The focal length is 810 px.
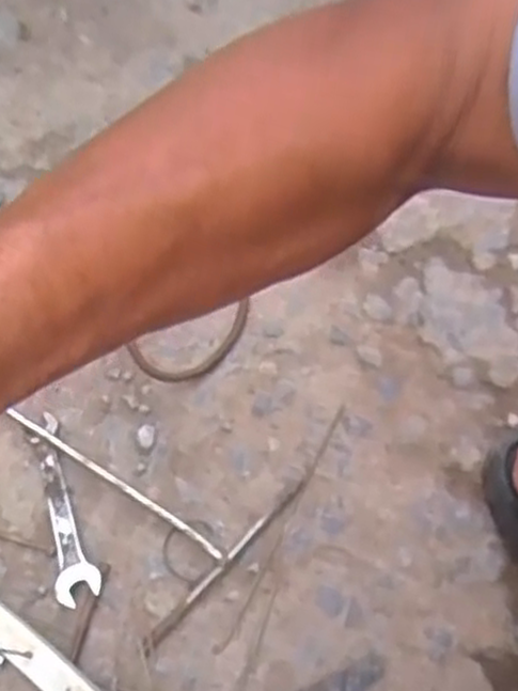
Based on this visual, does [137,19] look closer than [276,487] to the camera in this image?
No

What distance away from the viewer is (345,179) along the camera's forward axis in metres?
0.267

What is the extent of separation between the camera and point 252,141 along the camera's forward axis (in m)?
0.251

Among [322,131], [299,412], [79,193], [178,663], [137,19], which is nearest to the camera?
[79,193]

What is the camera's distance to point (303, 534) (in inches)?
25.13

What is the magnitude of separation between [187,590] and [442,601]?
19.4 cm

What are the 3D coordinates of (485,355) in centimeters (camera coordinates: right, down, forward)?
(18.9, 0.8, 70.0)

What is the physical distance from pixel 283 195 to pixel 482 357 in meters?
0.483

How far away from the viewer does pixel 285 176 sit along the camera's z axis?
0.253 m

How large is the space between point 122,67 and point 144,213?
65.8 centimetres

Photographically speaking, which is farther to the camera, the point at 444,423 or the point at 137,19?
the point at 137,19

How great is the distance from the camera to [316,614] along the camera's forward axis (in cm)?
61.5

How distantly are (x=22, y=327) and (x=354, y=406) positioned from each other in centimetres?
49.1

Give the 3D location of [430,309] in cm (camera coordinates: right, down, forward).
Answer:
(14.9, -3.2, 72.3)

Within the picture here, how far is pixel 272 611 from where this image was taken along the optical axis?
61.7cm

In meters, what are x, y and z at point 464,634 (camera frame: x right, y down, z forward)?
(0.152, 0.217, 0.616)

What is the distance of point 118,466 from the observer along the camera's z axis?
0.655 m

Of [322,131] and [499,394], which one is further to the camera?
[499,394]

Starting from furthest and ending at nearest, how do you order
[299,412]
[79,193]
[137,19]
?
[137,19] > [299,412] > [79,193]

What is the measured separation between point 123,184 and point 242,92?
5.5cm

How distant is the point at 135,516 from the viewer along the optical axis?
0.637 metres

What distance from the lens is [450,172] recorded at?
28.9 centimetres

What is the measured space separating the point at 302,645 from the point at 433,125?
1.482 ft
